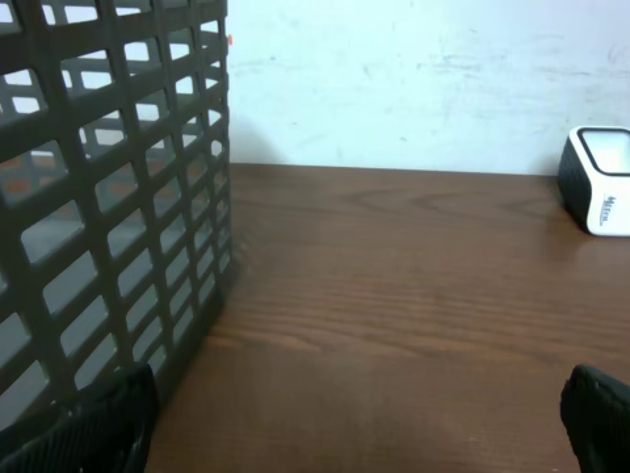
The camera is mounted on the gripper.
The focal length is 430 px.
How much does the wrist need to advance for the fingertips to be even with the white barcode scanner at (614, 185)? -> 346 mm
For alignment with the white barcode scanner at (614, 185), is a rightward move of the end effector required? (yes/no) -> Yes
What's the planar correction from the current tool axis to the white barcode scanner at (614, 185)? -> 265 mm to the right; 72 mm down
